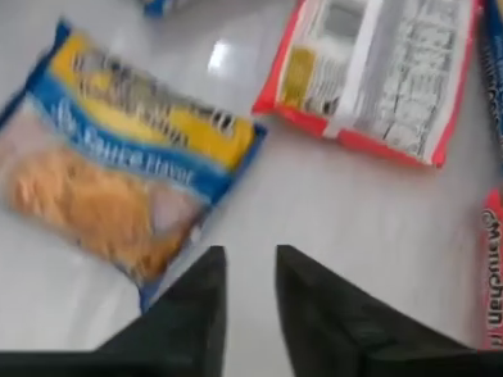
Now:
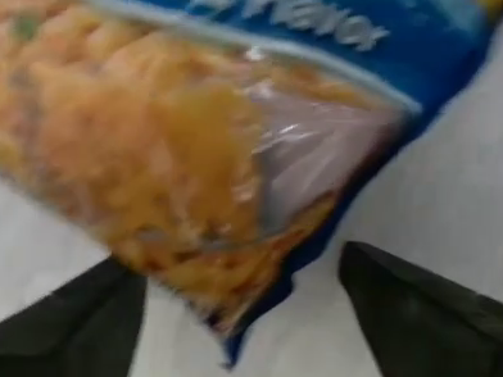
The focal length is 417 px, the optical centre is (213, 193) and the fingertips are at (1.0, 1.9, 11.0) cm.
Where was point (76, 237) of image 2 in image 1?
[71, 252]
